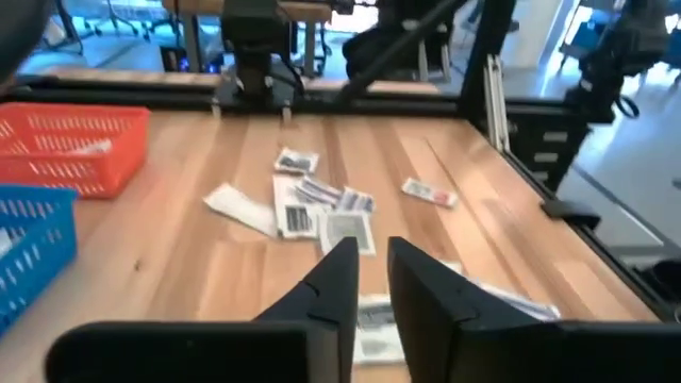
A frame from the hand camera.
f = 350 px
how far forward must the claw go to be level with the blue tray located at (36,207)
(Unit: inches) 6
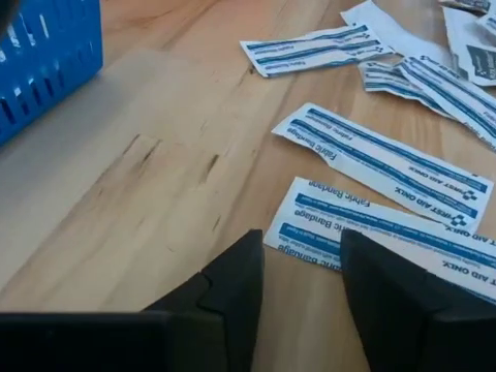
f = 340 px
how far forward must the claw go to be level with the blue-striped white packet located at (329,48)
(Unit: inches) 5
